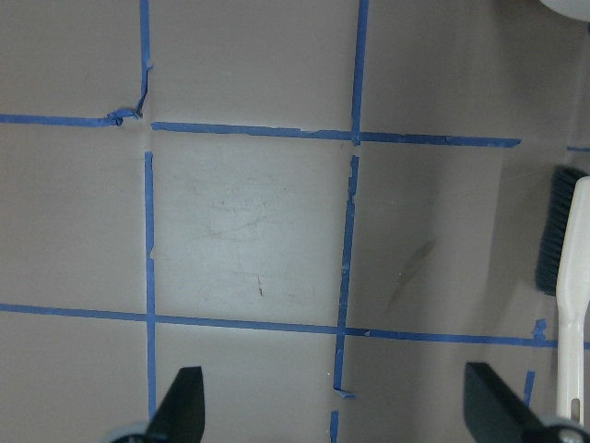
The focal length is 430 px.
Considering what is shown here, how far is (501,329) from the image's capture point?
0.525 metres

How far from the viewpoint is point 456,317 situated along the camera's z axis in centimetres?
52.5

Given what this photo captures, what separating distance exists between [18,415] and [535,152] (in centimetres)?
74.0

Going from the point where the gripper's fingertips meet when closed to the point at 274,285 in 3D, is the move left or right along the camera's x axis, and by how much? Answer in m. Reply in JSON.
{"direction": "left", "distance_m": 0.041}

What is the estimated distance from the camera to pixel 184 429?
122mm

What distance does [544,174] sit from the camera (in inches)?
19.13

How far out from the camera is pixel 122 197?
20.22 inches

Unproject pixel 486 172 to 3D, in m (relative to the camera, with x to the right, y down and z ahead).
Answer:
(0.216, -0.058, 0.488)

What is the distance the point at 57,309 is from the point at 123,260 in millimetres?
113

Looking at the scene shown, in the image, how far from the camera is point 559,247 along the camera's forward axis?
1.642 feet

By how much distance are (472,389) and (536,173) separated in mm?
423

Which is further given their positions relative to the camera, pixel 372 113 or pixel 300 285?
pixel 300 285

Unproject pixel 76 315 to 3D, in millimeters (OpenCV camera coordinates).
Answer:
(-283, 118, 548)

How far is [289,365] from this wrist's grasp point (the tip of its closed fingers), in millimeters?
407

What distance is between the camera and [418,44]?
1.524 ft

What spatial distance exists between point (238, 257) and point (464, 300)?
0.280m

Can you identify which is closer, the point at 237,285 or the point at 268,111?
the point at 268,111

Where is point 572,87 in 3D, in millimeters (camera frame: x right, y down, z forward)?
(300, -149, 466)

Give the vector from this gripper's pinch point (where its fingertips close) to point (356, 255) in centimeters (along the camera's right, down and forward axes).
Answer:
(5.8, -1.9, 35.5)

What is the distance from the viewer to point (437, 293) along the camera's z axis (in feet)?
1.705

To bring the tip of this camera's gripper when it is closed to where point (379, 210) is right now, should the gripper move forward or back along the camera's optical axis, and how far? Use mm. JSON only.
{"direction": "forward", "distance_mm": 343}

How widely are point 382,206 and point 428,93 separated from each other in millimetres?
135

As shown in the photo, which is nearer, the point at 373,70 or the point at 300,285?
the point at 373,70

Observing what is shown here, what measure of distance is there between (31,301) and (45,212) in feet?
0.393

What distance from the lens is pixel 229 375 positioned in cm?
55.4
